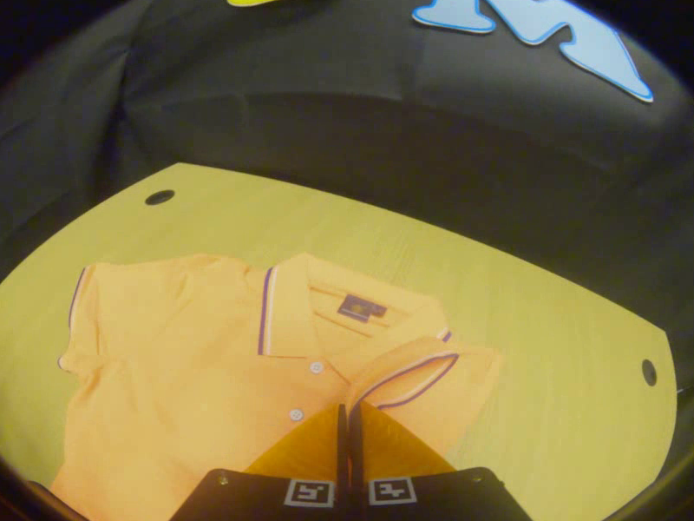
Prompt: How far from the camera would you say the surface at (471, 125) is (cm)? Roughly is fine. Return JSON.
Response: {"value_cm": 30}

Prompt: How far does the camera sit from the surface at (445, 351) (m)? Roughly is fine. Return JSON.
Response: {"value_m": 0.21}

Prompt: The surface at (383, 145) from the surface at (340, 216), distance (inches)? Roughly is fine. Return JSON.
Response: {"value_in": 5}

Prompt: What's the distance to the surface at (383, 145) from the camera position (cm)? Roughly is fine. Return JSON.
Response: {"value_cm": 37}

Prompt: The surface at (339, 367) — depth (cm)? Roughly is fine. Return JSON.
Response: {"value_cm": 20}

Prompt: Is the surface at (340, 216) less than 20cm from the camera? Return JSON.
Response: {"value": false}

